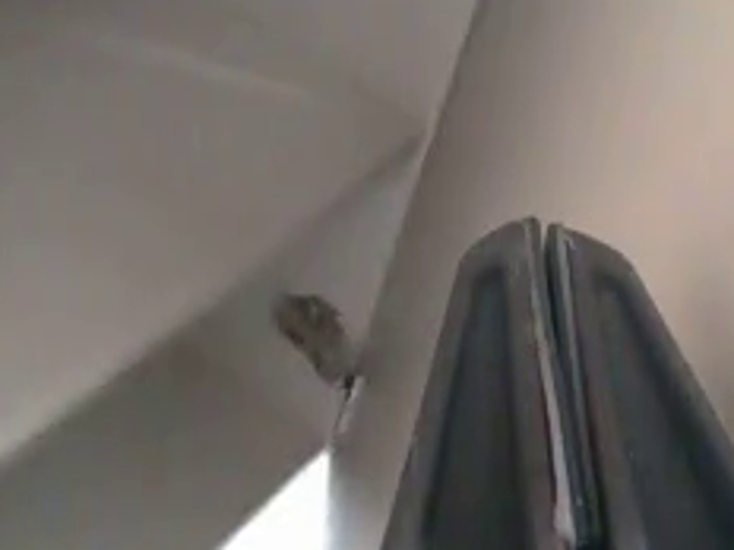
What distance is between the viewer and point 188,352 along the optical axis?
74.2cm

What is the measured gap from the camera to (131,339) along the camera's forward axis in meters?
0.398

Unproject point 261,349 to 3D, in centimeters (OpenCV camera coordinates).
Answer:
(-6.9, 5.1, 70.0)

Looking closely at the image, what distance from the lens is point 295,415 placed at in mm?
730

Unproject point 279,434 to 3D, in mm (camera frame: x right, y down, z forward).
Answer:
(-59, 114, 733)

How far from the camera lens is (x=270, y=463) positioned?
72.1cm

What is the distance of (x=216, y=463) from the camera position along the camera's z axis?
2.331 ft

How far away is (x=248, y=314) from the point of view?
68.1 centimetres

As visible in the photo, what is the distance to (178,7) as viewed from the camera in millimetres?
558

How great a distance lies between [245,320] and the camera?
68.5 centimetres

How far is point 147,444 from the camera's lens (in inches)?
27.51
